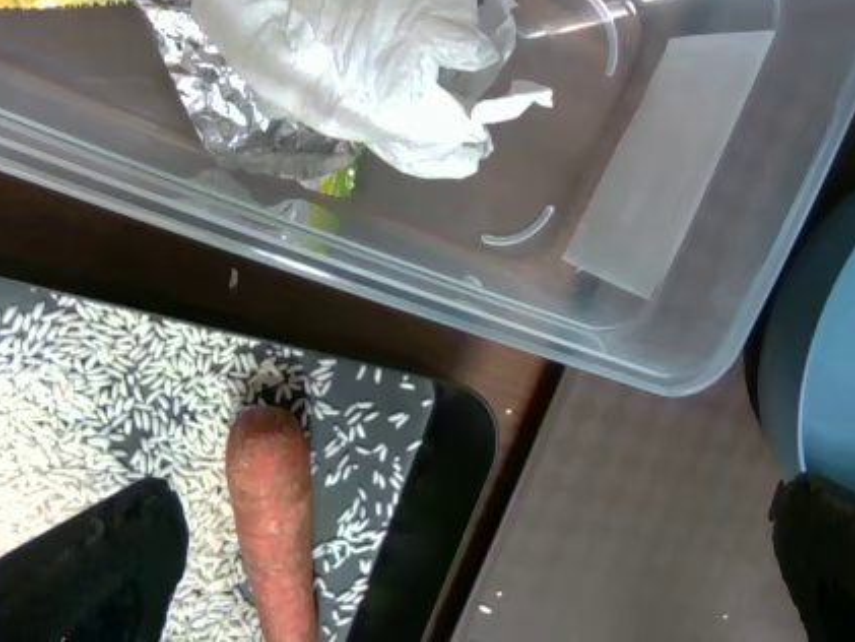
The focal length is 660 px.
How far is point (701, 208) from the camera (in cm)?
20.0
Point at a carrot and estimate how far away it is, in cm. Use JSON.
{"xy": [269, 452], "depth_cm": 21.1}
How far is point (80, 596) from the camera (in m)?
0.072
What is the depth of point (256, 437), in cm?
21.2
